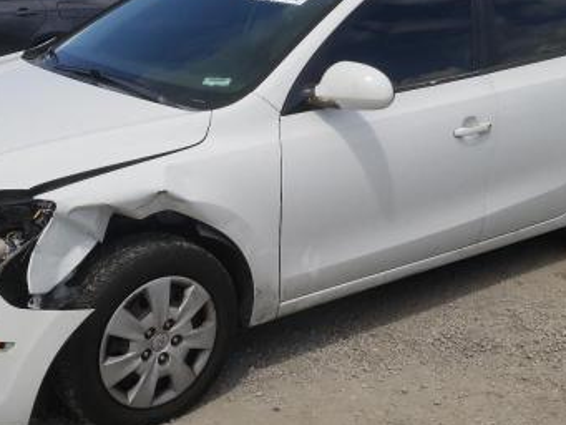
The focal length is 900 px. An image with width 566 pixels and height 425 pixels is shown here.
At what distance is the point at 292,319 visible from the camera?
4.14m

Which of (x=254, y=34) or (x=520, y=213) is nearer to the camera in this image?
(x=254, y=34)

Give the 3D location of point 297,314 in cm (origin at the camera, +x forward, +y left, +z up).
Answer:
(420, -7, -47)

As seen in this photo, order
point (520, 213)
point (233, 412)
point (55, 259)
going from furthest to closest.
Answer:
point (520, 213) → point (233, 412) → point (55, 259)

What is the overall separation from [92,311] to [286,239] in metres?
0.84

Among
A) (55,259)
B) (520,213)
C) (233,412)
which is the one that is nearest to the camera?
(55,259)

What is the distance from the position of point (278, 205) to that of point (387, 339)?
1.02 metres

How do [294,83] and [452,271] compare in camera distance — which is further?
[452,271]

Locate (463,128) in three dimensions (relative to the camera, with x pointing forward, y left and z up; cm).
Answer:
(387, -77, 36)

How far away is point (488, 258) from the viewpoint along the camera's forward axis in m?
5.00

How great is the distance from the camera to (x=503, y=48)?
415 centimetres

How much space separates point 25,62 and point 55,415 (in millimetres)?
1703

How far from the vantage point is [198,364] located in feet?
10.7

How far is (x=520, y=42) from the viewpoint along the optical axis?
4.23 meters

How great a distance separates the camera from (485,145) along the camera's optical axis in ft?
13.1

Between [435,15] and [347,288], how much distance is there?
1241 mm

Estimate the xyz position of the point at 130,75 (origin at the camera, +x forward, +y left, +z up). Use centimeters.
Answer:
(359, 62, 55)

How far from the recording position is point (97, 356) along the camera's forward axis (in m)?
2.92

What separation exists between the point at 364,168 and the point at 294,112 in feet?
1.27

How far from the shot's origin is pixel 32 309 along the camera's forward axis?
276 cm

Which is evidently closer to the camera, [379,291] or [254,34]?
[254,34]

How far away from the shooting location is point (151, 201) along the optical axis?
298 centimetres

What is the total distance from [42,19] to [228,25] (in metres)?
4.93
